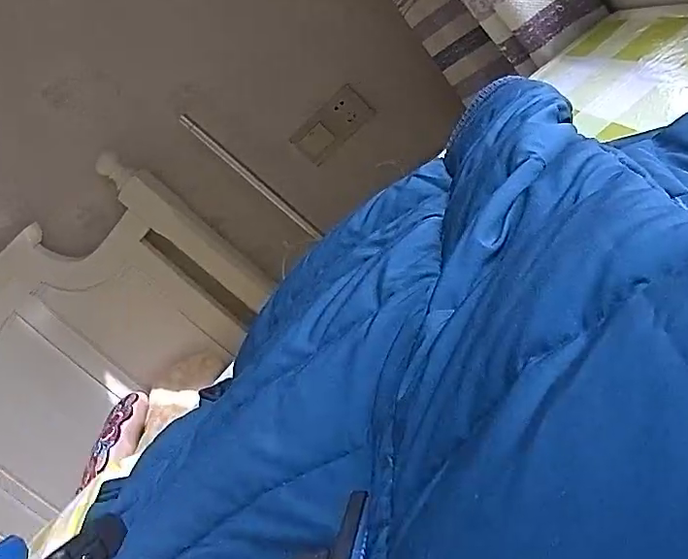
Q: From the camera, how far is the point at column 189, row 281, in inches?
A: The depth is 53 in.
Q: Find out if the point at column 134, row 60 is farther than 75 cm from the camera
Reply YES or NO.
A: YES
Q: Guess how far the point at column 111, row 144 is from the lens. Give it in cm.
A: Its depth is about 127 cm.
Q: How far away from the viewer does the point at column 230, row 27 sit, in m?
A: The point at column 230, row 27 sits about 1.17 m away.
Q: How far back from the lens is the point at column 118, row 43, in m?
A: About 1.19 m.
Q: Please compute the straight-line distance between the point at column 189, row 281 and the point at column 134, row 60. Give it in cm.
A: approx 52 cm
